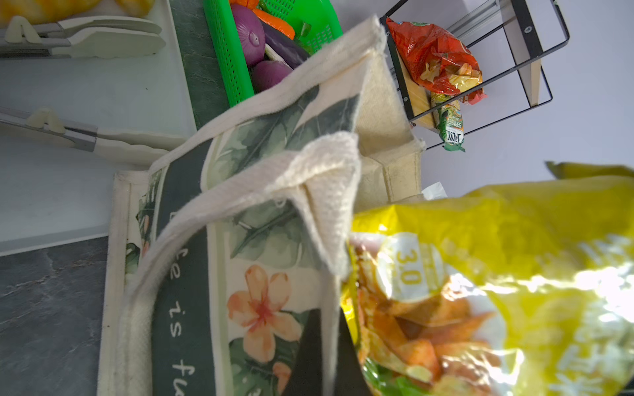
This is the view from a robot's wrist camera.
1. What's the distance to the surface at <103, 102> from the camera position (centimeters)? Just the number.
23.2
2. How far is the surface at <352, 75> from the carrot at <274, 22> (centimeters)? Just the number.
41.4
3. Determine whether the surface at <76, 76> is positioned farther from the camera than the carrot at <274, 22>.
No
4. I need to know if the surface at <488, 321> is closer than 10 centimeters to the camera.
Yes
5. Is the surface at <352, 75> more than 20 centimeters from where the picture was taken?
No
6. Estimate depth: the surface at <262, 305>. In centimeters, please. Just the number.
9.6
